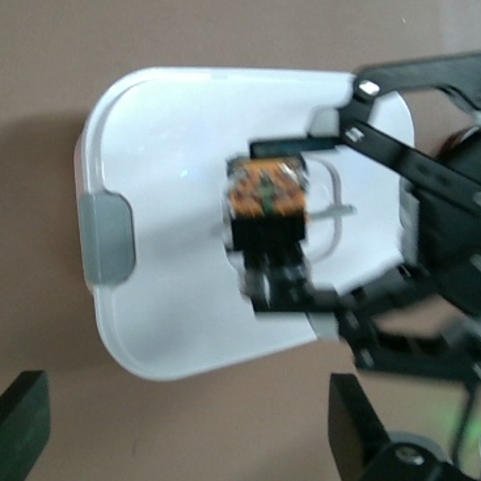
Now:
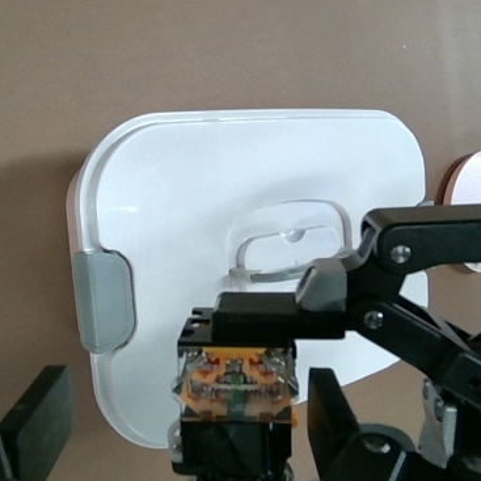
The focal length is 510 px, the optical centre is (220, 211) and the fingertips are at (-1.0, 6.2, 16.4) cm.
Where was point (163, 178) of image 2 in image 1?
[164, 128]
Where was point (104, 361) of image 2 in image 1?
[106, 294]
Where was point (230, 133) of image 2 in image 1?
[228, 88]
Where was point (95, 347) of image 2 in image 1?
[97, 281]
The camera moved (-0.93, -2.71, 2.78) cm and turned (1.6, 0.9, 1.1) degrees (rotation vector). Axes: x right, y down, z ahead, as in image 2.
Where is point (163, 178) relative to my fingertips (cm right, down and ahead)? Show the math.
In image 1: (164, 128)
Lens distortion: small
Without the rotation = (164, 128) rotated by (-1.6, -0.9, -1.1) degrees = (155, 144)
Parallax in y = 144 - 178 = -34 px
Pixels from centre = 144 - 211 = -67 px
Depth = (focal length × move down - pixels from centre × move ahead) / parallax = (510 × (-2.71) - (-67) × 2.78) / (-34) = (-1382.1 - (-186.26)) / (-34) = -1195.84 / (-34) = 35.2 cm
Right of the camera = (x - centre x) × depth / focal length = (163 - 220) × 35.2 / 510 = -3.9 cm
Down from the camera = (y - centre y) × depth / focal length = (178 - 211) × 35.2 / 510 = -2.3 cm
From the fingertips = (right, down, depth) - fingertips = (-3.9, -2.3, 35.2) - (-1.0, 6.2, 16.4) = (-2.9, -8.5, 18.8) cm
If I closed now, would that point be between the fingertips? no
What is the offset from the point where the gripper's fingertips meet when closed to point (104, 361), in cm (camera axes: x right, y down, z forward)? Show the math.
In image 1: (106, 294)
Lens distortion: small
Without the rotation = (106, 294) rotated by (-1.6, -0.9, -1.1) degrees = (99, 311)
Parallax in y = 311 - 361 = -50 px
Pixels from centre = 311 - 211 = 100 px
Depth = (focal length × move down - pixels from centre × move ahead) / parallax = (510 × (-2.71) - 100 × 2.78) / (-50) = (-1382.1 - 278) / (-50) = -1660.1 / (-50) = 33.2 cm
Right of the camera = (x - centre x) × depth / focal length = (104 - 220) × 33.2 / 510 = -7.6 cm
Down from the camera = (y - centre y) × depth / focal length = (361 - 211) × 33.2 / 510 = 9.8 cm
From the fingertips = (right, down, depth) - fingertips = (-7.6, 9.8, 33.2) - (-1.0, 6.2, 16.4) = (-6.6, 3.6, 16.8) cm
If I closed now, would that point be between the fingertips? no
